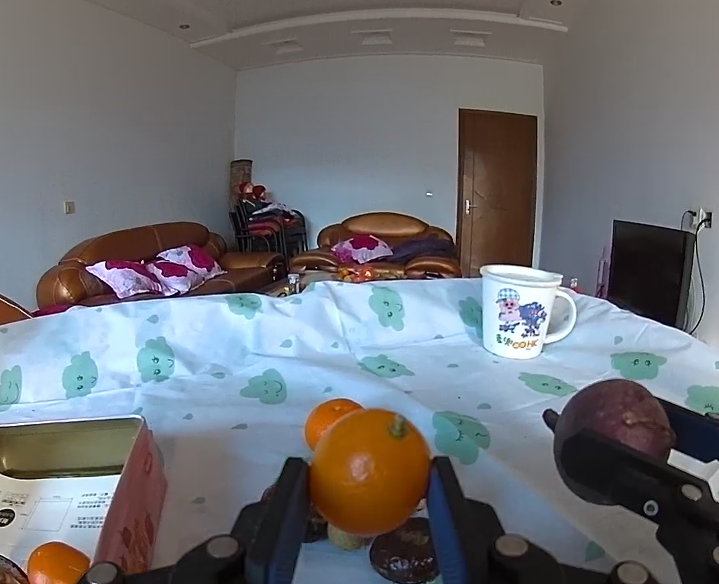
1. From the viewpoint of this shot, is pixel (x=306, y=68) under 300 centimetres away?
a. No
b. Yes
a
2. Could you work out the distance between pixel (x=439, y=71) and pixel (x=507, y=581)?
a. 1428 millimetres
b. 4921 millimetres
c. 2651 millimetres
b
